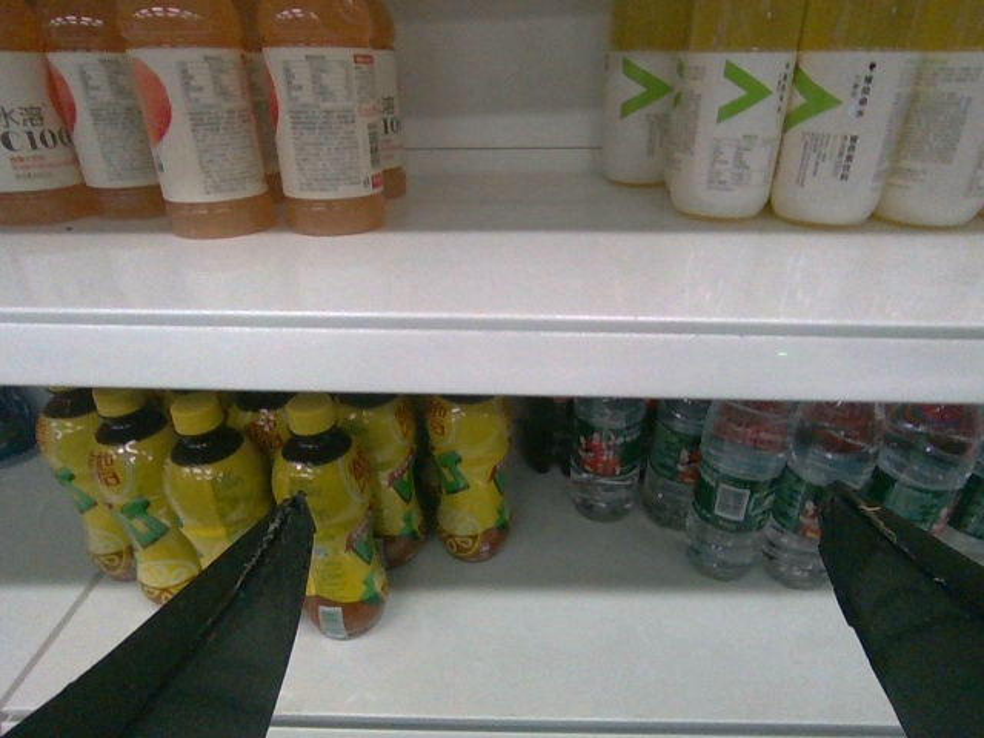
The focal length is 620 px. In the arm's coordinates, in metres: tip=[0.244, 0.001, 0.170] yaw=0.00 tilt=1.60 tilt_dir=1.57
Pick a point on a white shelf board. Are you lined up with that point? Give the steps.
White shelf board: at (589, 631)
Going straight down, the gripper lands: below the image
Gap right in the image ≈ 0.057 m
Gap up in the image ≈ 0.259 m
Image right, in the arm's axes = (cos(yaw), sin(yaw)) = (cos(0.00), sin(0.00)) = (1.000, 0.000)
Image up, in the arm's axes = (-sin(yaw), cos(yaw)) = (0.000, 1.000)
Move = gap right × image right + gap up × image up = 0.057 × (1.000, 0.000) + 0.259 × (0.000, 1.000) = (0.057, 0.259) m
New position = tip + move = (0.244, 0.001) + (0.057, 0.259) = (0.301, 0.260) m
Length of the move = √(0.057² + 0.259²) = 0.265 m
Lined up (within 0.02 m)? 0.265 ≥ 0.02, so no
